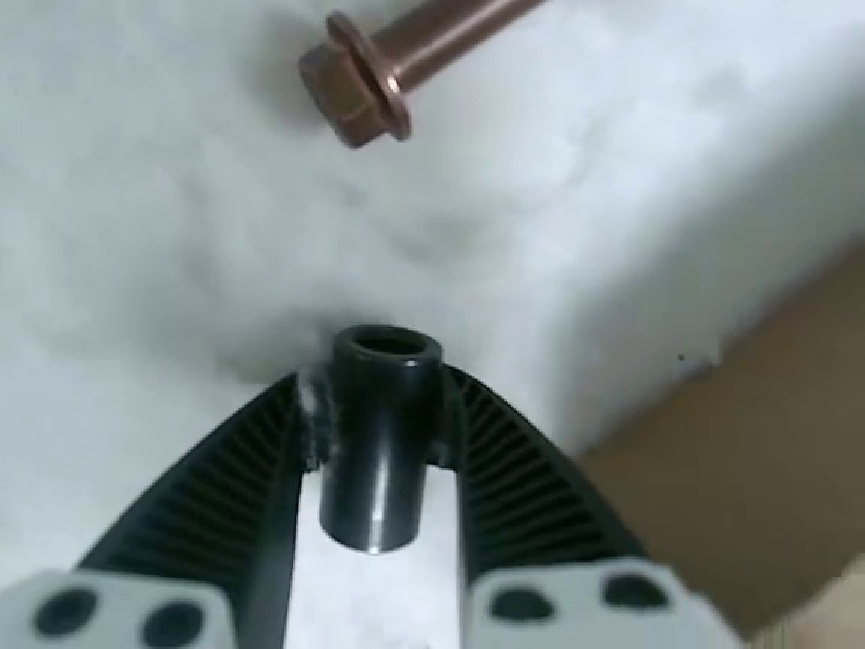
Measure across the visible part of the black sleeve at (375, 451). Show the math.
Physical size ≈ 4.4 cm
Opposite edges: (373, 325), (378, 552)
Size in pixels = √((378 - 373)² + (552 - 325)²) = 227 px
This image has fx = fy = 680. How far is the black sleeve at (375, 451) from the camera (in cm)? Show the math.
Distance = focal length · physical size / size in pixels = 680 · 4.4 / 227 = 13.2 cm
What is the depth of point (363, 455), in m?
0.12
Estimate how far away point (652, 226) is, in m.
0.15
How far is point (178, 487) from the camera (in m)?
0.10
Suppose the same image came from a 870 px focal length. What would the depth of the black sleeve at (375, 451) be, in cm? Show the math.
Distance = focal length · physical size / size in pixels = 870 · 4.4 / 227 = 16.9 cm
